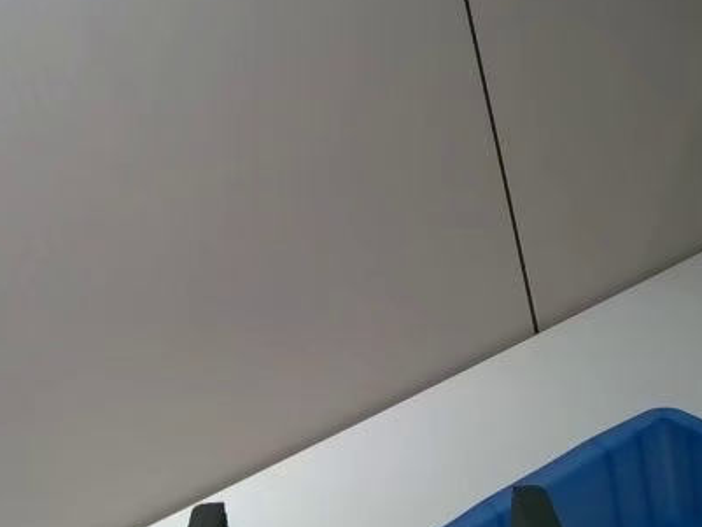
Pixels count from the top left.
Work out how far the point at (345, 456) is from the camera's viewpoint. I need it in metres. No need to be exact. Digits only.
0.56

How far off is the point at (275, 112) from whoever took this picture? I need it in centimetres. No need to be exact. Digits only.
54

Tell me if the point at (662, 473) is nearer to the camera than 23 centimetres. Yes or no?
no

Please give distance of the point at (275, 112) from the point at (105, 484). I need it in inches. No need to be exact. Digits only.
13

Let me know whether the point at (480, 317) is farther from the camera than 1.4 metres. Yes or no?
no

